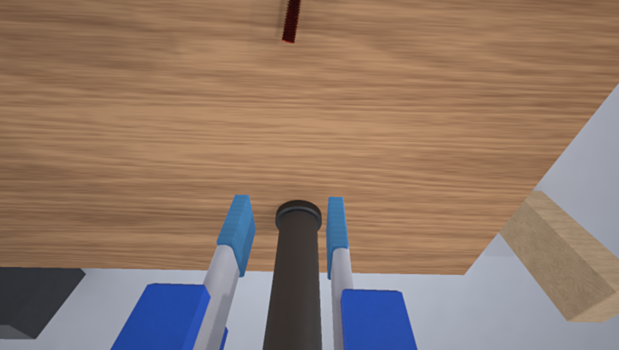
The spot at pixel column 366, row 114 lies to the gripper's right.
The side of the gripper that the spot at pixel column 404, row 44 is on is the right.
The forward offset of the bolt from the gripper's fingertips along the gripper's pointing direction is 232 millimeters.
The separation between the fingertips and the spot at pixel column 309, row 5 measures 262 millimeters.
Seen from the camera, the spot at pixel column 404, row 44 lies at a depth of 291 millimeters.
